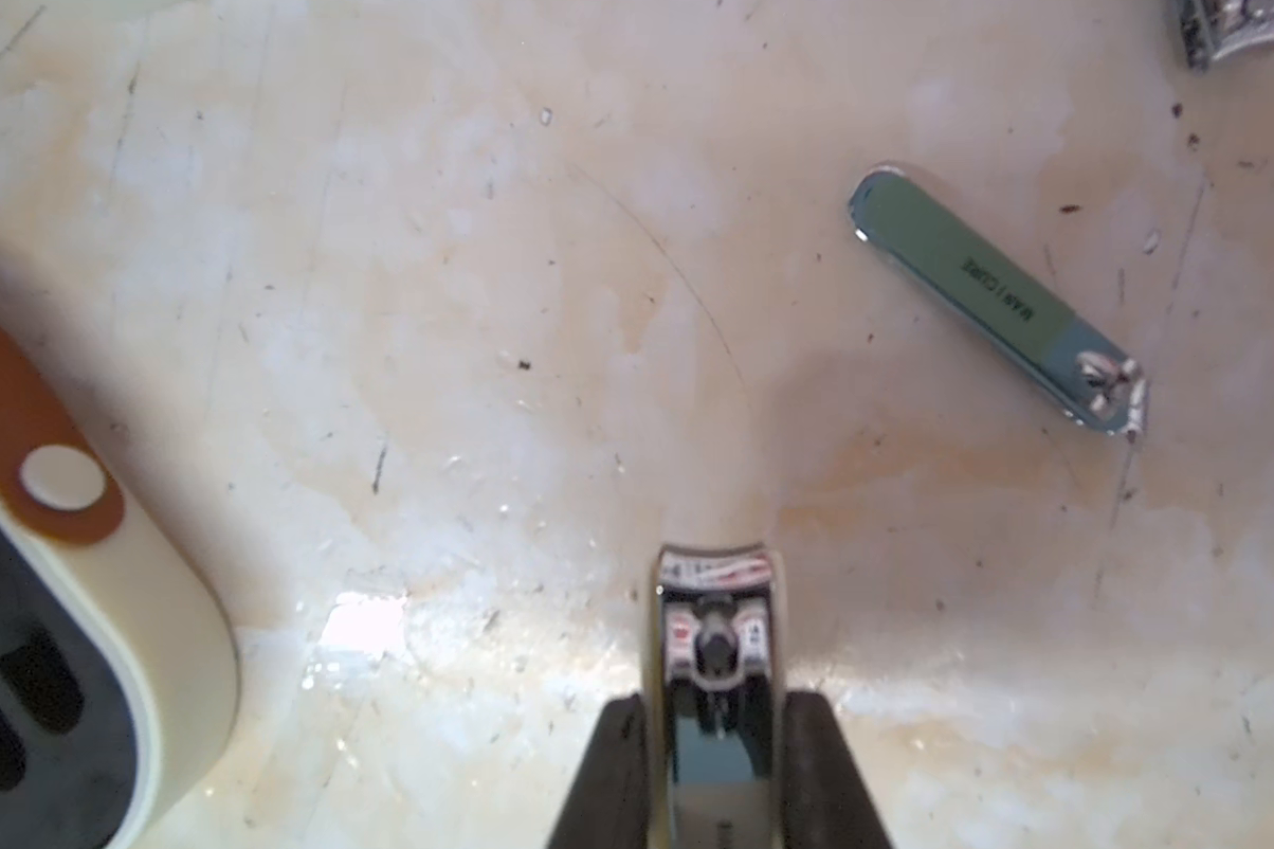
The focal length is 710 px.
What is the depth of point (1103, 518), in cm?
12.8
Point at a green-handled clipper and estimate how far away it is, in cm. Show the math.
Pixel: (1079, 367)
Endpoints: (858, 187), (1143, 422)
Size in the image = √((1143 - 858)² + (422 - 187)²) = 369 px
Physical size ≈ 6.1 cm
Depth = focal length × physical size / size in the image = 710 × 6.1 / 369 = 11.7 cm
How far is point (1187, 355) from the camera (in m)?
0.13
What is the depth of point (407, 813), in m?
0.14
